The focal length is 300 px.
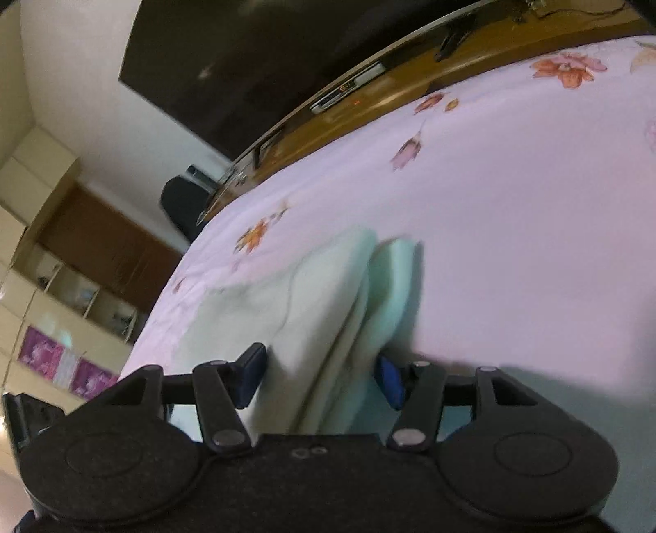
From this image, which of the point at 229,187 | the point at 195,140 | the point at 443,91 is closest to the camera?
the point at 443,91

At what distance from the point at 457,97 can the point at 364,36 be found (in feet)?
1.750

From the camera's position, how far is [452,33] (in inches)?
18.64

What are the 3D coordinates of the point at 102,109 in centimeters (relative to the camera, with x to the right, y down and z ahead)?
(-149.3, -116.2, 146.3)

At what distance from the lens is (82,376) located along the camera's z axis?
2.025 meters

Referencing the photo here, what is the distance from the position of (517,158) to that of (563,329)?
110 millimetres

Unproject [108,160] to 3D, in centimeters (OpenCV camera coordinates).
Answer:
(-186.8, -105.0, 208.9)

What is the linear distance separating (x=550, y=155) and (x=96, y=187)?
370.8cm

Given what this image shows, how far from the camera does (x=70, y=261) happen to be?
2313 millimetres

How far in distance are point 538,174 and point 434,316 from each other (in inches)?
3.94

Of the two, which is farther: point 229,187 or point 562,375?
point 229,187

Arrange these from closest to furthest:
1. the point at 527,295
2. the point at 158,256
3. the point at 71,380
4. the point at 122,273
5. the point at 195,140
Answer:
the point at 527,295, the point at 195,140, the point at 71,380, the point at 122,273, the point at 158,256

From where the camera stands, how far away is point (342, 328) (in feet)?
0.444

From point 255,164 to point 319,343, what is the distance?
1.103 metres

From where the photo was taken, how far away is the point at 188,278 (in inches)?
21.24

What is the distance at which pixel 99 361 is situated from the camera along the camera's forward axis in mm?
2177

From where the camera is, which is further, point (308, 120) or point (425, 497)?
point (308, 120)

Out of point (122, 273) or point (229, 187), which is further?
point (122, 273)

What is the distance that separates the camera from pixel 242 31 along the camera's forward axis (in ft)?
2.045

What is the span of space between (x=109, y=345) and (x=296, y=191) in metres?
2.757

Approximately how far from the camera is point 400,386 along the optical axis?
97 mm

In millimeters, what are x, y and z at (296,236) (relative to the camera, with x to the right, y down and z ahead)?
(-25, -44, 308)

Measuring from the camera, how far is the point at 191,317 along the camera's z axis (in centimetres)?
42.2
